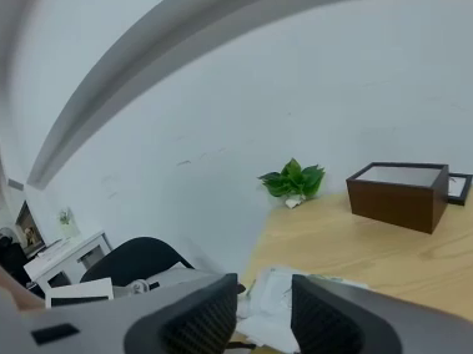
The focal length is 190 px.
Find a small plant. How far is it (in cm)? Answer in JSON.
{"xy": [292, 178], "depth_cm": 58.9}
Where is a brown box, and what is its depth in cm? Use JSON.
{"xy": [398, 193], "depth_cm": 33.2}
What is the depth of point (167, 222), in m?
0.88
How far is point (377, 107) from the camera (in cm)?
50.7
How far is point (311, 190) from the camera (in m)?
0.61
